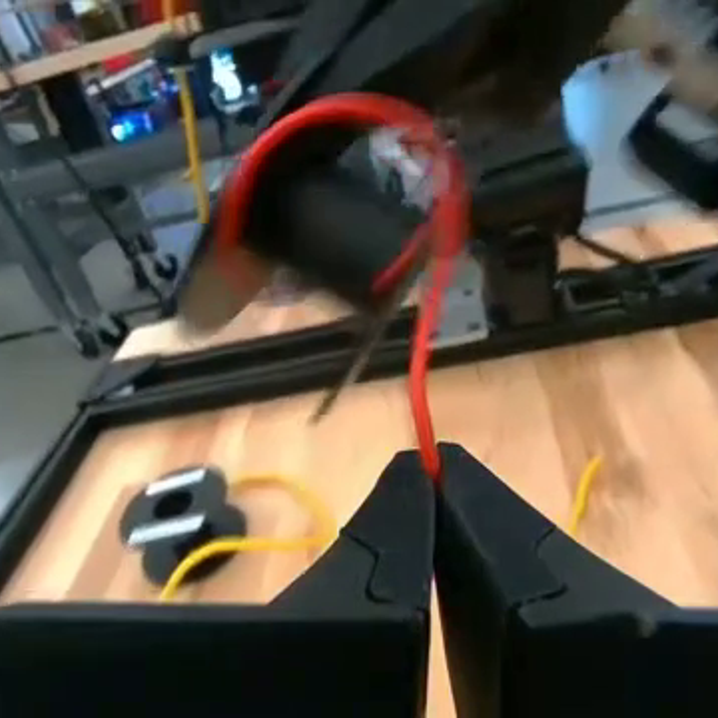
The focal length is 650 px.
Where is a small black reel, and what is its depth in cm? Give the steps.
Location: (180, 515)
Opposite edges: (131, 548), (225, 492)
Apparent size = sqrt((225 - 131)**2 + (548 - 492)**2) = 109 px
Real size ~ 5.9 cm
Depth = focal length * real size / apparent size = 650 * 5.9 / 109 = 35.2 cm
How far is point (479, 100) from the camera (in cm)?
15.6
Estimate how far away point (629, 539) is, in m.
0.32
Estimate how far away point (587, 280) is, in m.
0.49
